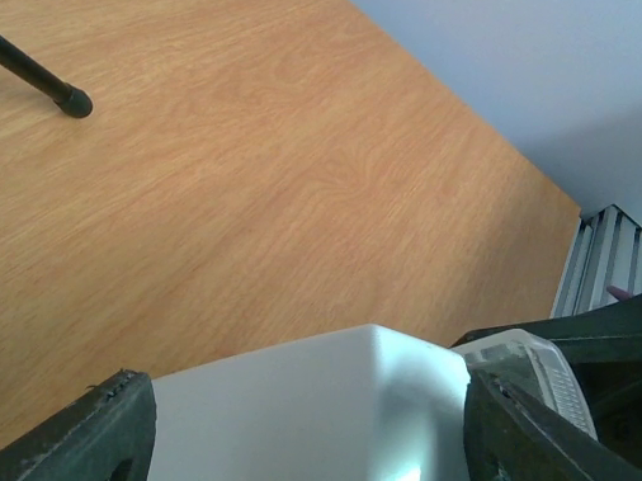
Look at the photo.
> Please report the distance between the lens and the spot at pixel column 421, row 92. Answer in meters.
0.565 m or so.
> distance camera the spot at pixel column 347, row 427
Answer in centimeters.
Its depth is about 9.6 cm.
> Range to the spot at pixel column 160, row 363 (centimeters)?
Looks like 27.5 cm.
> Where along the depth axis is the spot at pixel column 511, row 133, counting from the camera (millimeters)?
That's 623 mm.
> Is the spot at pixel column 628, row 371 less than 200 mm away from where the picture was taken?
Yes
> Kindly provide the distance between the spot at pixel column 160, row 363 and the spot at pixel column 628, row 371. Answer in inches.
I'd say 8.7 in.
